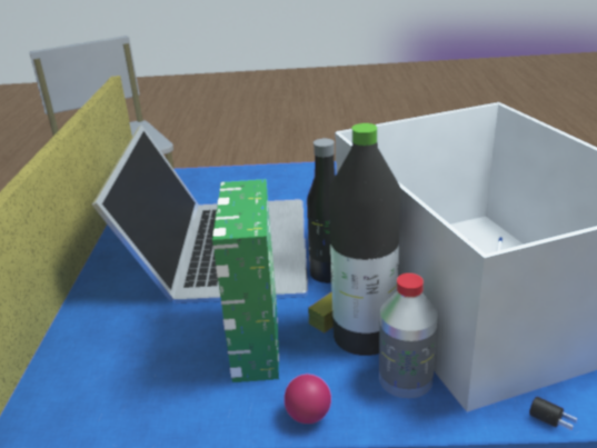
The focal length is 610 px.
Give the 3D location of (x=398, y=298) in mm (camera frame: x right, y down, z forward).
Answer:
(117, 87, 721)

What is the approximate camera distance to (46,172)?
3.059 feet

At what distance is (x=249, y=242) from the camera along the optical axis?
2.288 feet

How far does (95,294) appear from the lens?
0.993m

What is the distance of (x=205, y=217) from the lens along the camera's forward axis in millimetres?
1177

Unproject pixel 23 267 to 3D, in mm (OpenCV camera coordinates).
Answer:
(-384, 60, 848)

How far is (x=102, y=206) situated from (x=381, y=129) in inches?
17.65

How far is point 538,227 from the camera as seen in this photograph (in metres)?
1.006

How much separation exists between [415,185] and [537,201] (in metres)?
0.198

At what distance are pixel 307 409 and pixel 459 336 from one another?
19.6cm

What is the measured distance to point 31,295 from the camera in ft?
2.848

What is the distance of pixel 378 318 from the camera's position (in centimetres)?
80.5

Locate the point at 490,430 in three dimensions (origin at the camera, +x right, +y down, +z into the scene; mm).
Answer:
(222, 239, 713)

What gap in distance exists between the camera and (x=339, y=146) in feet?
3.144

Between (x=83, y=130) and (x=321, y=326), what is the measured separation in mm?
570

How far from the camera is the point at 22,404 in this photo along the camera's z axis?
30.90 inches
